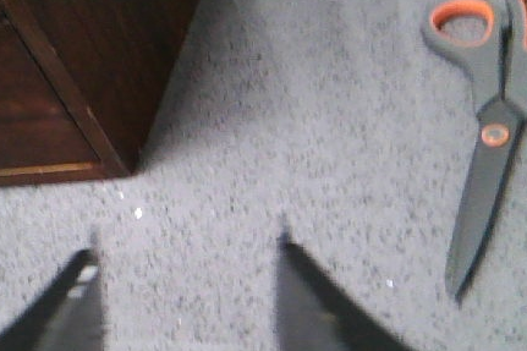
Before grasping the scissors at pixel (x=511, y=71), does the gripper need to go left? Return a boolean. Answer: false
If the end effector travels 0.073 meters straight along where it's pointed, does it stop short of the scissors at pixel (x=511, y=71)? Return a boolean. Answer: true
